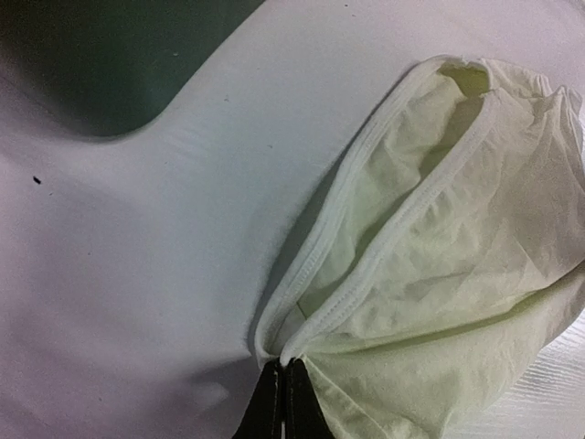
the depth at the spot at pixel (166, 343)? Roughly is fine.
0.09 m.
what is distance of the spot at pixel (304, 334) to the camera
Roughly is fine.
0.10 m.
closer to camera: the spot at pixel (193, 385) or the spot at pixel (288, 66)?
The spot at pixel (193, 385).
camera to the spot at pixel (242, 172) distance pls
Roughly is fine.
0.11 m.
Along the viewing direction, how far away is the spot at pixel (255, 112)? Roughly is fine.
0.11 m.
